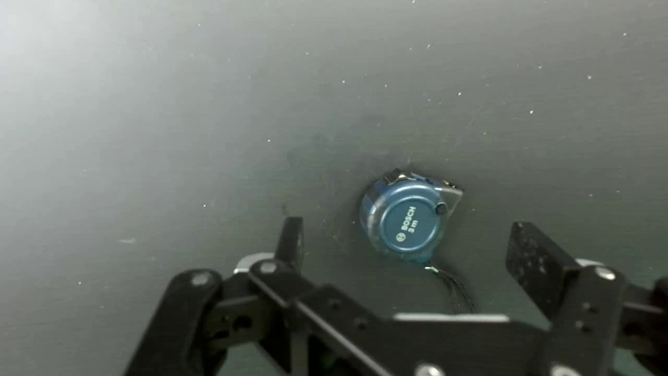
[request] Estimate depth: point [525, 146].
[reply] 28.6 centimeters
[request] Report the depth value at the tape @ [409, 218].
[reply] 25.8 centimeters
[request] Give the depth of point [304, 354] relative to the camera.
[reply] 9.9 centimeters
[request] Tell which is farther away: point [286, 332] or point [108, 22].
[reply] point [108, 22]
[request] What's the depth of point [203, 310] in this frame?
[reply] 9.6 centimeters
